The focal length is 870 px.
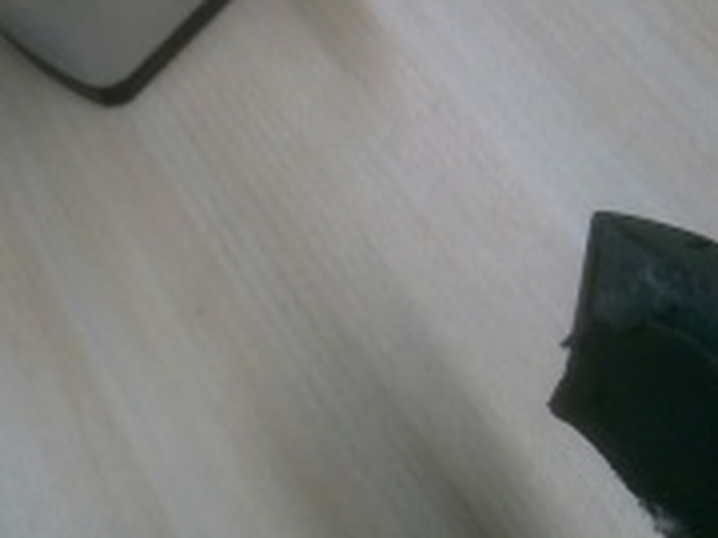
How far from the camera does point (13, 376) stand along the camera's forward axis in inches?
6.04

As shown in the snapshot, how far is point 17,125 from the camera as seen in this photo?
0.17 meters

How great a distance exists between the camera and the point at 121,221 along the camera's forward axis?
6.32 inches

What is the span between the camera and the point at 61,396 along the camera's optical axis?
0.15m

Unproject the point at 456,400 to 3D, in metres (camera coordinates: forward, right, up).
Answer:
(0.149, 0.015, -0.021)

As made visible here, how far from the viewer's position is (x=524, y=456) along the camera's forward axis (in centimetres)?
14.7

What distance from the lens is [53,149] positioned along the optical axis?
165 mm

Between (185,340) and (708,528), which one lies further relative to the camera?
(185,340)

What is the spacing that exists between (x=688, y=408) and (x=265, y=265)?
0.280 ft

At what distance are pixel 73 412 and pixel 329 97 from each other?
2.96 inches

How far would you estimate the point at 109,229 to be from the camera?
16.0cm

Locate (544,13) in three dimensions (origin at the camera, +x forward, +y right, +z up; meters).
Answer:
(0.167, 0.033, 0.047)

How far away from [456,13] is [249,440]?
88 millimetres

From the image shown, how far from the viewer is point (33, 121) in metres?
0.17

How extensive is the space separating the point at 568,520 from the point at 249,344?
0.185 ft

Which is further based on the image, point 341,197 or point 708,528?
point 341,197

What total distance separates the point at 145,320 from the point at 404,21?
0.07 meters

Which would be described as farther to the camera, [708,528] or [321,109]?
[321,109]

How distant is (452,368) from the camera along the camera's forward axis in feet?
0.49

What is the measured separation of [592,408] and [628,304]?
13 mm

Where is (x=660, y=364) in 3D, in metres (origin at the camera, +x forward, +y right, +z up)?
(0.089, 0.027, -0.009)
